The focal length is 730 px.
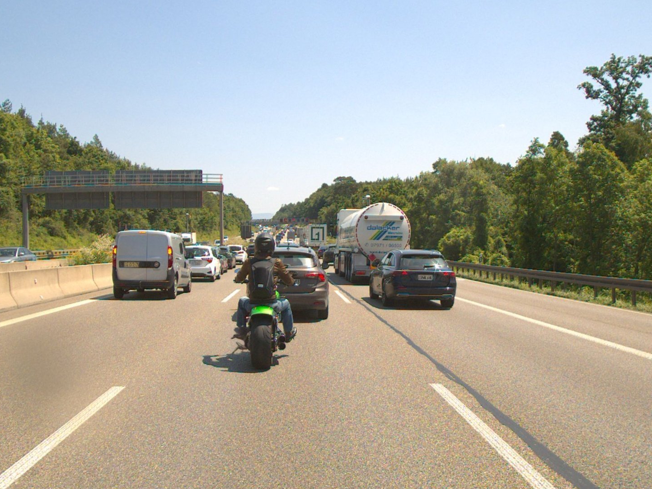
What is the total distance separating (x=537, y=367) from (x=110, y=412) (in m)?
5.47

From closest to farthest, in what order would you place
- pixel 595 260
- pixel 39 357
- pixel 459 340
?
pixel 39 357, pixel 459 340, pixel 595 260

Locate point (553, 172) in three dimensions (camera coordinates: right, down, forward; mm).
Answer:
(16479, -4942, 53320)

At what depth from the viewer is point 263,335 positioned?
8777mm

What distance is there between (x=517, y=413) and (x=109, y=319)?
10.0m

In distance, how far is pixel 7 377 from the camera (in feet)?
27.1

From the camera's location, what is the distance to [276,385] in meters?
7.99

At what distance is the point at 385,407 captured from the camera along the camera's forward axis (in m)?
6.93

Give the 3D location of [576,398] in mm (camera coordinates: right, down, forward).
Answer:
(2575, 1507, 7584)

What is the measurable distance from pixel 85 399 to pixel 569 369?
5955 millimetres

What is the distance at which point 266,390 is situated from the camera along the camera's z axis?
7825 mm

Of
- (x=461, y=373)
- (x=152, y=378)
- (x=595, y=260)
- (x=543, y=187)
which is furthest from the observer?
(x=543, y=187)

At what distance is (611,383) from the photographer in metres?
8.45

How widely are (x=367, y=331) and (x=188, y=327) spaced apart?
3.31 metres

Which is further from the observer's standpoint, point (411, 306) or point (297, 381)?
point (411, 306)

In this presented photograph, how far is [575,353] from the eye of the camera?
1090 centimetres

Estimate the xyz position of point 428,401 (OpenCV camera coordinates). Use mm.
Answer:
(1025, 1491, 7328)

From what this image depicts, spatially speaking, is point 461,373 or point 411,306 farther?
point 411,306

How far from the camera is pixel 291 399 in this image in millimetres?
7430

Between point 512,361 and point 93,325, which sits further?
point 93,325

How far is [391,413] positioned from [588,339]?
708 centimetres

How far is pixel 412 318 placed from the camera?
16064 millimetres

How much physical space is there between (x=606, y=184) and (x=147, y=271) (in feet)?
125
